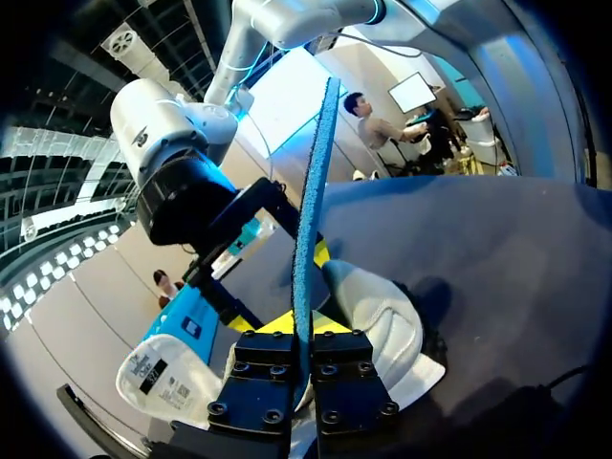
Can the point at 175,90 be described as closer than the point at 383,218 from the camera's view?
No

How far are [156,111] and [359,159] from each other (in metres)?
2.081

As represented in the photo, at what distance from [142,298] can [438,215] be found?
2587 mm

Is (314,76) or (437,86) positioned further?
(437,86)

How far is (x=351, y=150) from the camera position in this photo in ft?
6.394

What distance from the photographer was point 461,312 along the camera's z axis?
0.433 ft

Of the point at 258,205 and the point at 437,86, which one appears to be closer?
the point at 258,205

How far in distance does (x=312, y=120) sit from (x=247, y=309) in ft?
6.586

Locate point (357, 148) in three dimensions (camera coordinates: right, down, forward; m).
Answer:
(0.548, -0.888, 1.917)

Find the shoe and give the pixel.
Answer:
(382, 316)

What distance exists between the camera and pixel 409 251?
24.9cm

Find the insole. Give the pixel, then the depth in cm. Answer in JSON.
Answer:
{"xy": [312, 219], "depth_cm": 7.9}

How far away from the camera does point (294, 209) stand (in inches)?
7.19

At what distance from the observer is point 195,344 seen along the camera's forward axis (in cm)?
37.7

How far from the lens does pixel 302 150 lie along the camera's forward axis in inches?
78.59

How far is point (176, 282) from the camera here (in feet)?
6.345

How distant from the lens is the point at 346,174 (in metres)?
2.093

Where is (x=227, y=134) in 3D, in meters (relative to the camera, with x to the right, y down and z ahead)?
(-0.125, -0.162, 0.282)

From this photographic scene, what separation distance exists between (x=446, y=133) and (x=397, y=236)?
7.394 feet
